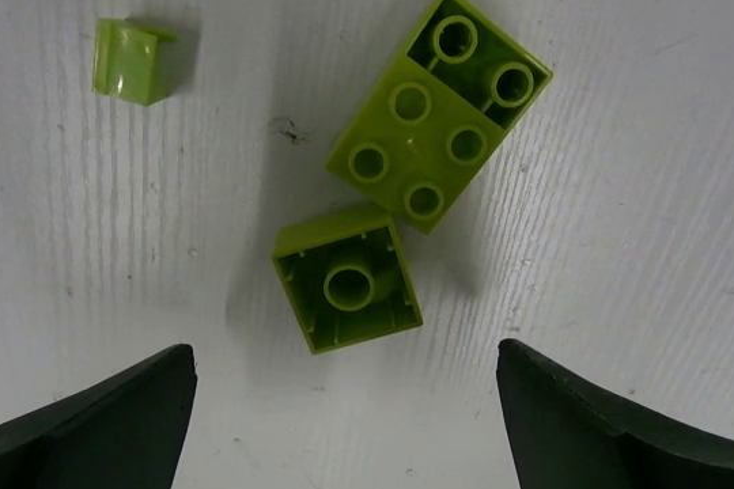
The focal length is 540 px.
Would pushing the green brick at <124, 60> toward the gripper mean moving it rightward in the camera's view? Yes.
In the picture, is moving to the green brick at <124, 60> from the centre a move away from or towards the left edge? Towards.
